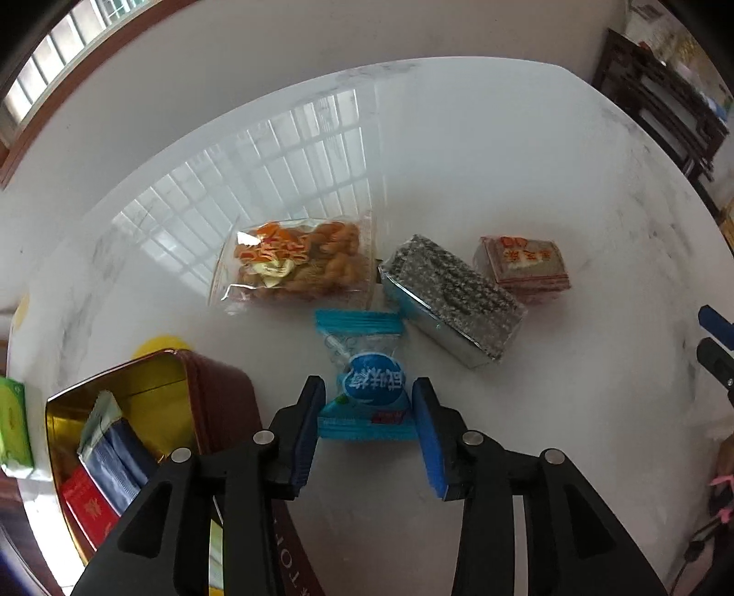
### depth of the spot at 567,112
approximately 21.2 cm

### For this image, determine the depth of the open tin located at 152,413.
approximately 12.9 cm

### As seen in the photo, which lies farther from the camera: the blue candy packet located at 365,381 or the spot at 198,308?
the spot at 198,308

### Determine whether the marble table located at 528,151 is located at a distance greater than 40 cm from the camera.
no

### How far does the camera sit from the fried-snack bag located at 298,268?
approximately 13.1 cm

### Kindly provide the distance between the marble table located at 528,151 and the fried-snack bag located at 298,268.
approximately 20.8 cm

### From the camera, how far is the spot at 222,177?
approximately 20.0 cm

### Along the viewing direction, how far away is the spot at 597,414?
approximately 10.9 cm

